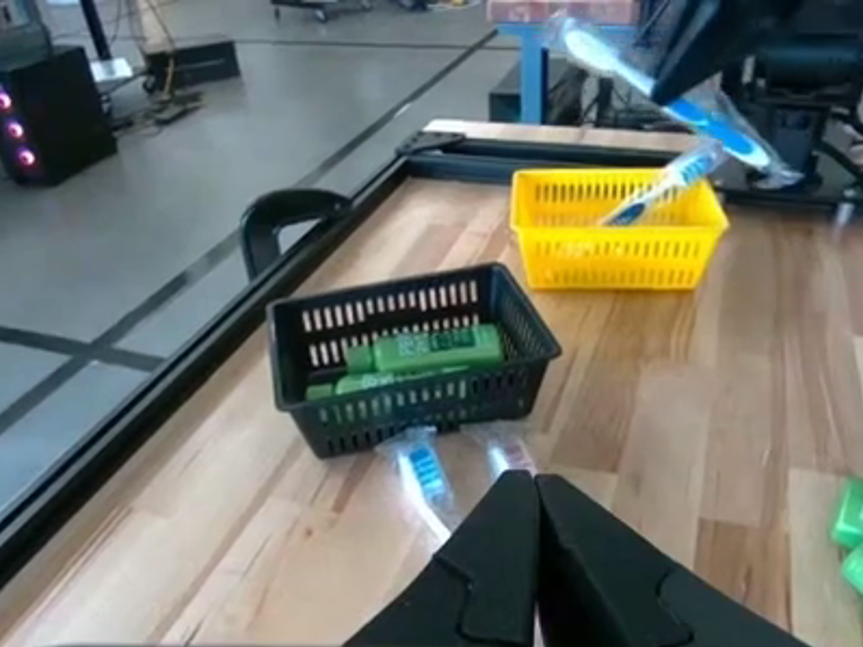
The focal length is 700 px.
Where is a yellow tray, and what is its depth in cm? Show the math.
Position in the image: (652, 256)
Endpoints: (515, 229), (723, 229)
Apparent size = 723 - 515 = 208 px
Actual size ≈ 14.5 cm
Depth = focal length × actual size / apparent size = 700 × 14.5 / 208 = 48.8 cm
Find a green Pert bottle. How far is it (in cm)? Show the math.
Position in the image: (407, 353)
Endpoints: (346, 358), (501, 343)
Apparent size = √((501 - 346)² + (358 - 343)²) = 156 px
Actual size ≈ 9.9 cm
Depth = focal length × actual size / apparent size = 700 × 9.9 / 156 = 44.4 cm
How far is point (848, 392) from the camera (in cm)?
42.9
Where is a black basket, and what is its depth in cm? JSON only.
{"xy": [325, 323], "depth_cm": 45.1}
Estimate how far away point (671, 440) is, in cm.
40.3
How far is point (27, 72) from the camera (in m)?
3.050
